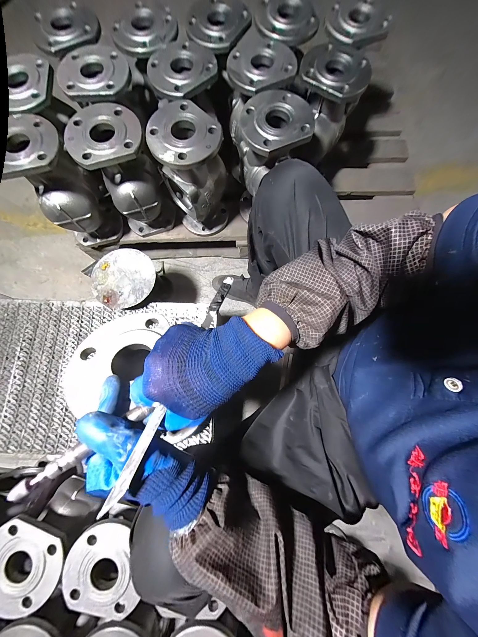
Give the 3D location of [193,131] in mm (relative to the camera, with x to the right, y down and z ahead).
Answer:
(-99, -405, 450)

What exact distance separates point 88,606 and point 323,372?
24.23 inches

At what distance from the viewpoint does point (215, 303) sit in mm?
269

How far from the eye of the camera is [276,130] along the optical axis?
0.433m

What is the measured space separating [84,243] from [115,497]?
74.4 centimetres

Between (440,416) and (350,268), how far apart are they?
0.499ft

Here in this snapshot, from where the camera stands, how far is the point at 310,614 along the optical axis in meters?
0.180

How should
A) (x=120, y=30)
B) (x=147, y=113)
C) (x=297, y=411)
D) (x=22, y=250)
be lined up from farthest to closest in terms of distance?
(x=22, y=250)
(x=147, y=113)
(x=120, y=30)
(x=297, y=411)

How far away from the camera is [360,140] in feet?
2.561

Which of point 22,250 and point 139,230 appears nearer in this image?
point 139,230

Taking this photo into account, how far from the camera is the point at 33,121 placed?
0.431 metres

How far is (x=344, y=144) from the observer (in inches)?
29.61

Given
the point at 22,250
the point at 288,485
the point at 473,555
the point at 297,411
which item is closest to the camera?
the point at 473,555

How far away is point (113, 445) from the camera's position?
18.3 centimetres

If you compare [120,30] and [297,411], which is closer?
[297,411]

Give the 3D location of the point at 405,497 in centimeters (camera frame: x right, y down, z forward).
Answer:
(14.0, 15.0, 17.4)

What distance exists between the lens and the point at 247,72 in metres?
0.450

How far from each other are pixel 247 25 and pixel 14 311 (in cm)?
94.1

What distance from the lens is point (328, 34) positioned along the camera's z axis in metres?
0.507

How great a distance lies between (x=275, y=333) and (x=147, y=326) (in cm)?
19.6

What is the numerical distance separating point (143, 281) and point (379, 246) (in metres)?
0.522

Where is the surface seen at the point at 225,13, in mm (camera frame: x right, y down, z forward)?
(-31, -696, 475)

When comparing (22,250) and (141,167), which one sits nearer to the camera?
(141,167)
